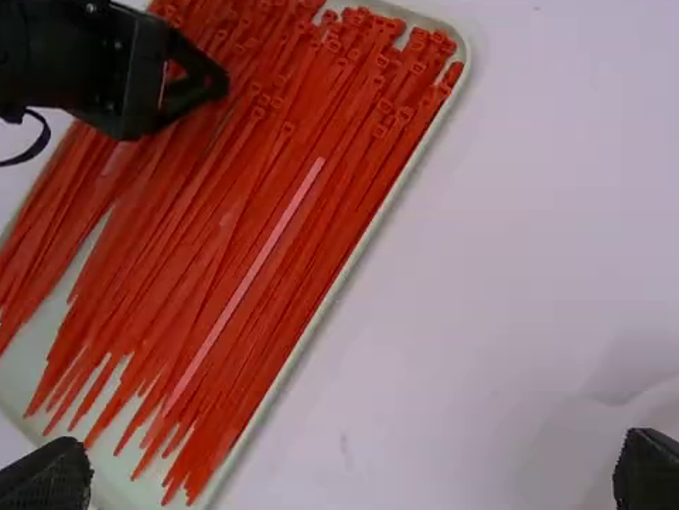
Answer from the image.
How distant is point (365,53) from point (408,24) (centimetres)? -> 3.5 centimeters
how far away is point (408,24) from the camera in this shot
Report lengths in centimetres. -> 36.8 centimeters
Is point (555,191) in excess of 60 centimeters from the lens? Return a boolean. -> False
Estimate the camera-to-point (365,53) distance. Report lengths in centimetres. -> 36.5 centimeters
